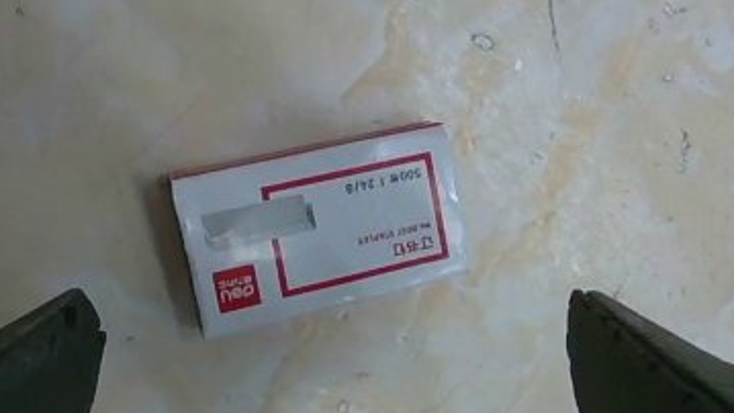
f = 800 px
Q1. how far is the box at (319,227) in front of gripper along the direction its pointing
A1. 3.8 cm.

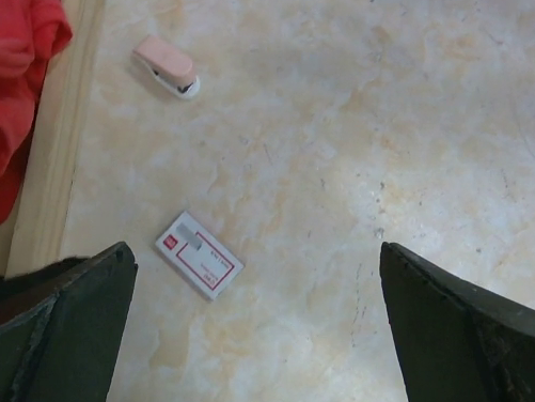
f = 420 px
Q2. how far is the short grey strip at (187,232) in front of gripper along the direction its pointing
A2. 12.1 cm.

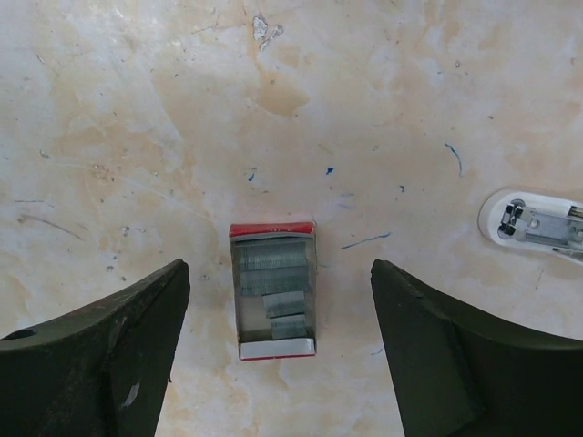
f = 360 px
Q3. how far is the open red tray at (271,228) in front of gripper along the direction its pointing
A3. 2.0 cm.

